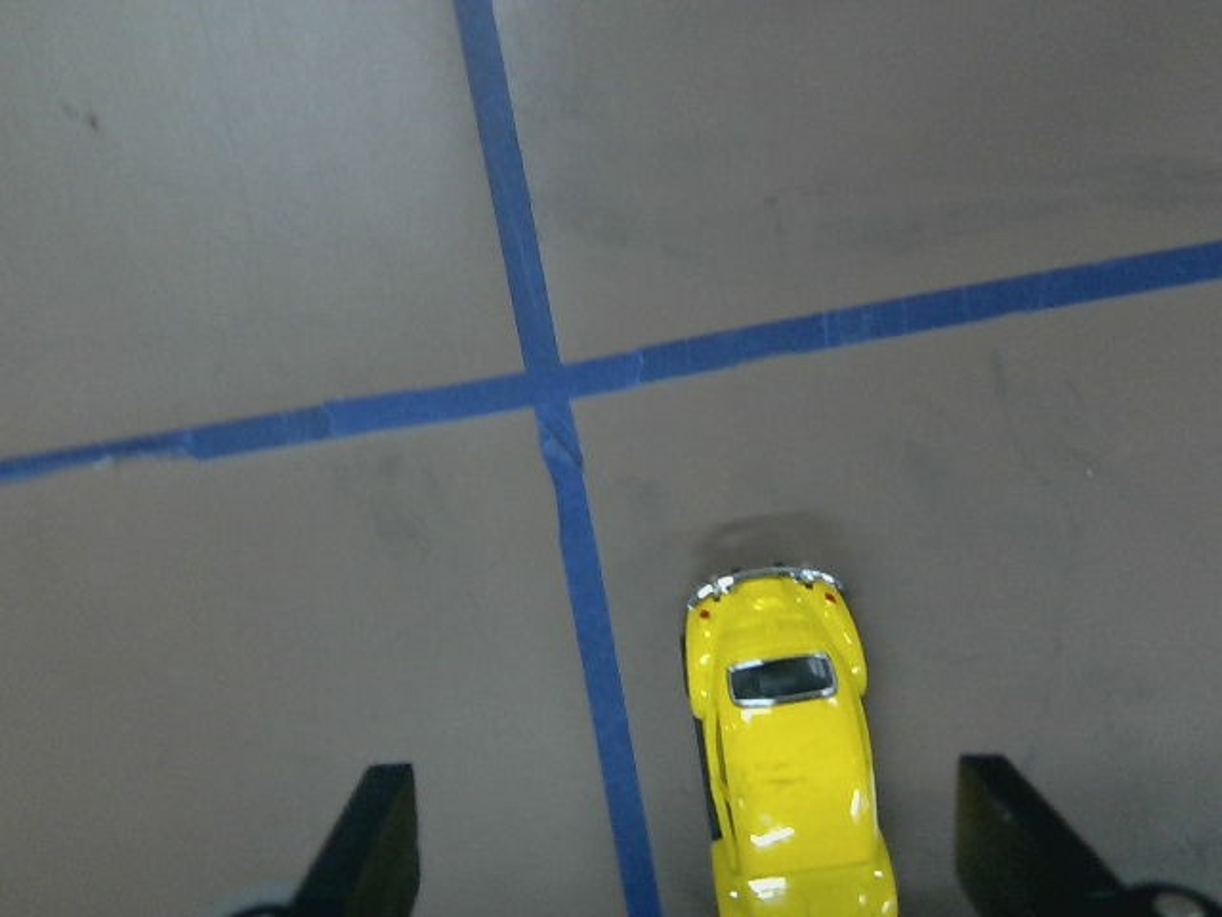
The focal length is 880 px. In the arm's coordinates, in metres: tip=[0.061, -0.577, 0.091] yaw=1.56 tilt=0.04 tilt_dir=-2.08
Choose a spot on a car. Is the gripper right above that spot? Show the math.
Car: pixel (774, 660)
Going straight down, the gripper lands at: (671, 639)
Error right in the image ≈ 0.026 m
Error up in the image ≈ 0.002 m
Image right, in the arm's axes = (cos(yaw), sin(yaw)) = (cos(1.56), sin(1.56)) = (0.011, 1.000)
Image up, in the arm's axes = (-sin(yaw), cos(yaw)) = (-1.000, 0.011)
Move = error right × image right + error up × image up = 0.026 × (0.011, 1.000) + 0.002 × (-1.000, 0.011) = (-0.002, 0.026) m
Goal = tip + move = (0.061, -0.577) + (-0.002, 0.026) = (0.059, -0.551) m
Distance to move = √((-0.002)² + 0.026²) = 0.026 m
Lined up (within 0.02 m)? 0.026 ≥ 0.02, so no
